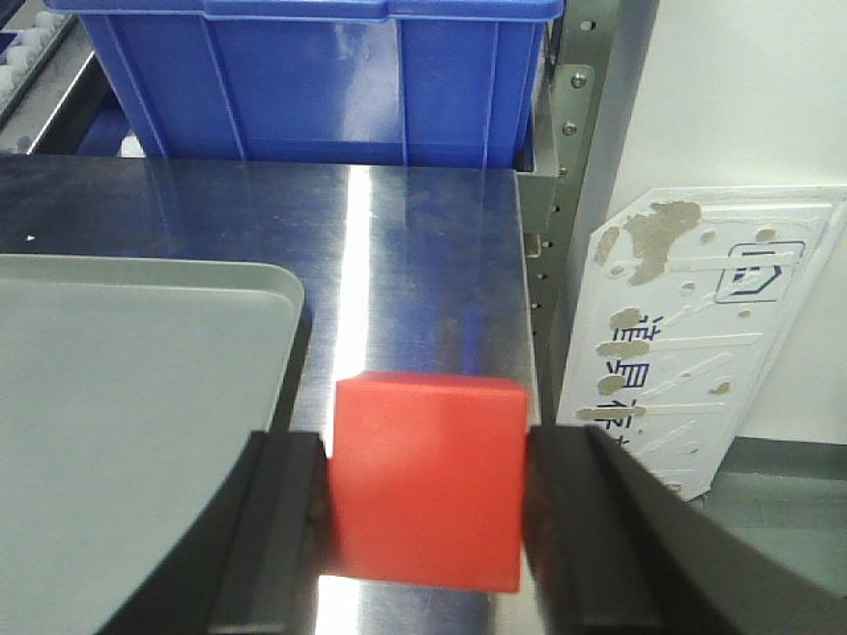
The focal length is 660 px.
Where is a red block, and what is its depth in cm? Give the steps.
Pixel: (428, 459)
Endpoints: (421, 583), (431, 374)
Span in pixels = sqrt((431 - 421)^2 + (583 - 374)^2) = 209 px
True span ≈ 3.4 cm
Distance = focal length * true span / span in pixels = 660 * 3.4 / 209 = 10.7 cm
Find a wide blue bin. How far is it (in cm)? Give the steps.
Pixel: (413, 82)
Endpoints: (111, 83), (532, 83)
Span in pixels = 532 - 111 = 421 px
True span ≈ 32.1 cm
Distance = focal length * true span / span in pixels = 660 * 32.1 / 421 = 50.3 cm
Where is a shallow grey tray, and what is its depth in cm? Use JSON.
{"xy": [142, 367], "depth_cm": 37.1}
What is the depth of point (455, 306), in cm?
42.1
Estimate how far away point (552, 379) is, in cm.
103.5
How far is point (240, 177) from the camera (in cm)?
53.1
